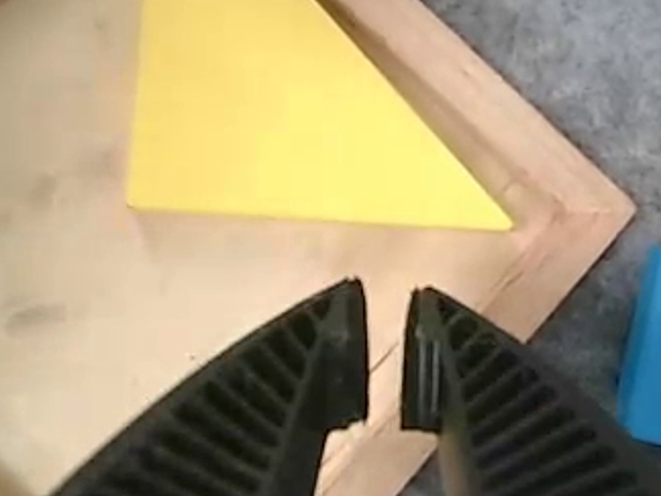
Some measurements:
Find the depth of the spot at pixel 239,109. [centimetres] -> 16.4 centimetres
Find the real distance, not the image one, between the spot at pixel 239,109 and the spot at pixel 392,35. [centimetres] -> 3.1 centimetres
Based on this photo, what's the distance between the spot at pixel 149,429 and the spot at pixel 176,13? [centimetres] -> 8.8 centimetres
